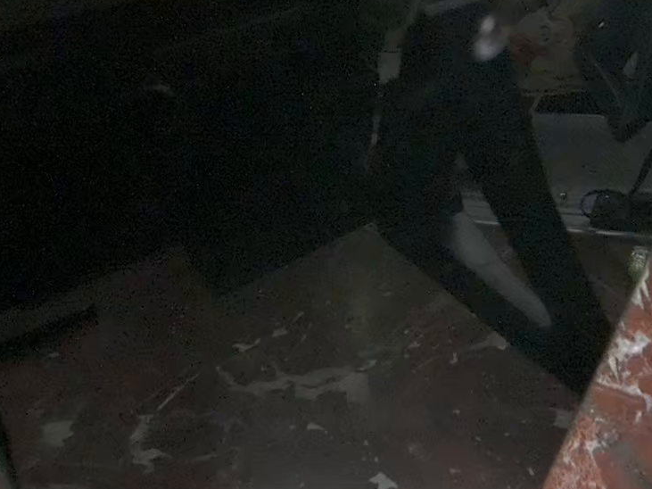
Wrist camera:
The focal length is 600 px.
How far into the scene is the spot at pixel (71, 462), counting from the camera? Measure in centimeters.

6.4 centimetres.

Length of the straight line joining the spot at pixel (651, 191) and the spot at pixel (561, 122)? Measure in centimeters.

1.5 centimetres.

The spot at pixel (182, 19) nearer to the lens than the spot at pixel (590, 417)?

Yes.

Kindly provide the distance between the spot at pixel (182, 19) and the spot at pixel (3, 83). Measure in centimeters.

1.1 centimetres.

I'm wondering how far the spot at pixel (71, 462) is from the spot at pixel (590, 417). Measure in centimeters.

19.2 centimetres.

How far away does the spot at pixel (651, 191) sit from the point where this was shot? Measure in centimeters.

5.7 centimetres.

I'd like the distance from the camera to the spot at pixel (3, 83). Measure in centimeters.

3.9 centimetres.

